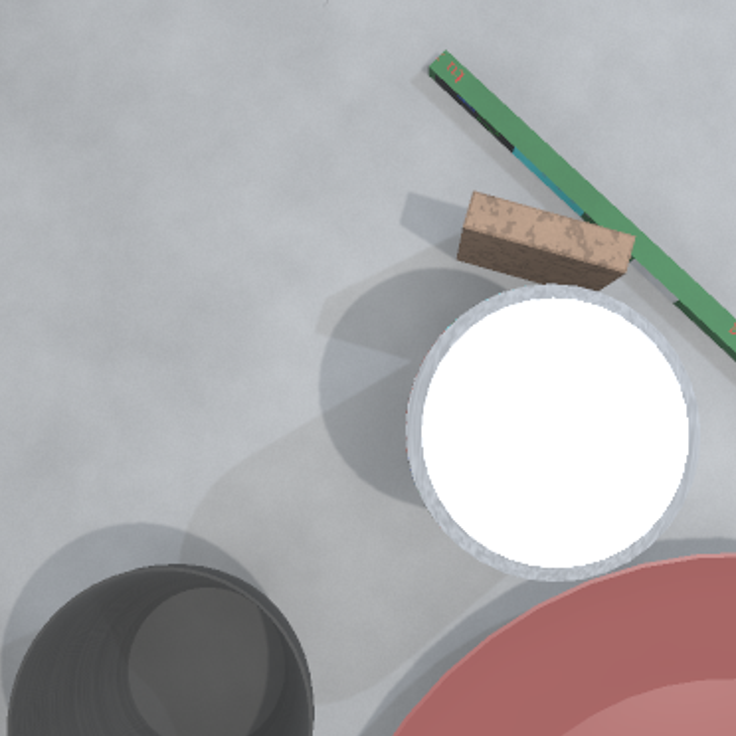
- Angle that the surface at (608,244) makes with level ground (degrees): 0 degrees
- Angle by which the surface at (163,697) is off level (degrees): 0 degrees
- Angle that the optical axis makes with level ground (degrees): 86 degrees
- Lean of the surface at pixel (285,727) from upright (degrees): 17 degrees
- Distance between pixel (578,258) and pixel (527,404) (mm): 59 mm
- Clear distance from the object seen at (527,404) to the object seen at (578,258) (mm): 12 mm
